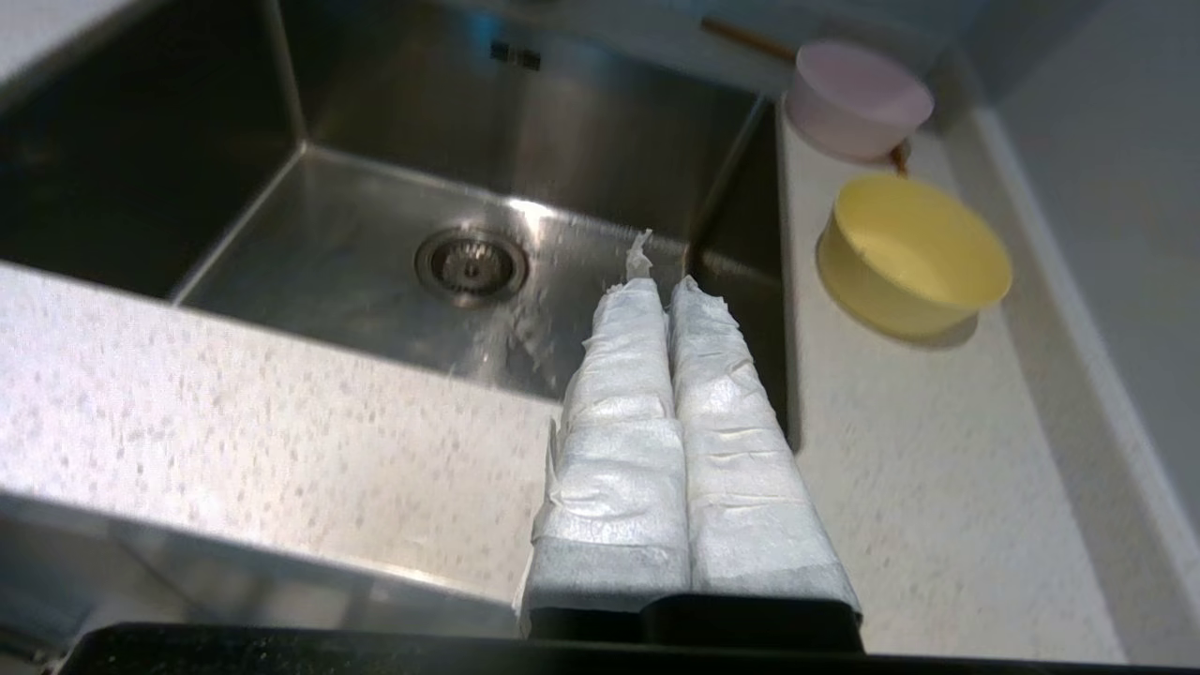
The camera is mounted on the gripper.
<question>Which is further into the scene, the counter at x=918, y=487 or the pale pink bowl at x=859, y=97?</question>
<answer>the pale pink bowl</answer>
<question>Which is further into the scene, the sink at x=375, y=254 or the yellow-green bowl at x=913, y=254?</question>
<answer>the sink</answer>
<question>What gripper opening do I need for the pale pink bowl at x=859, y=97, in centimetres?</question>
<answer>10.6 cm</answer>
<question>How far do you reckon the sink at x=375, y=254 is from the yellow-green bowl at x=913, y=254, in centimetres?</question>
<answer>50.7 cm</answer>
